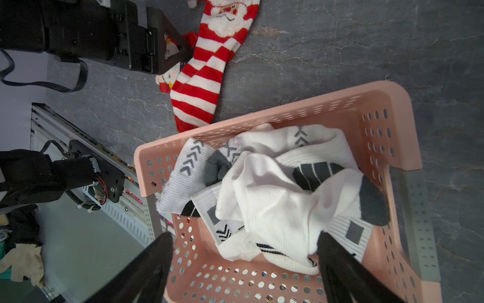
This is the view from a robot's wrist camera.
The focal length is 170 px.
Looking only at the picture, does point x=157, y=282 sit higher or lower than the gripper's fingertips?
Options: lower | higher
lower
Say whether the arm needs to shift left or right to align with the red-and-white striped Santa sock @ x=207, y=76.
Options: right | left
left
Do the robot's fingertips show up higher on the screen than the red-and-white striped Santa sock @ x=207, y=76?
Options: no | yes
no
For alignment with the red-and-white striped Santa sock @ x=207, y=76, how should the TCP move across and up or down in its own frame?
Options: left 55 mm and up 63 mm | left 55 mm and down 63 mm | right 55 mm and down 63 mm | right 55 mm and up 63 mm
left 55 mm and up 63 mm
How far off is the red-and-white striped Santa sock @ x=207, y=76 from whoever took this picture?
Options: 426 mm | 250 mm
250 mm
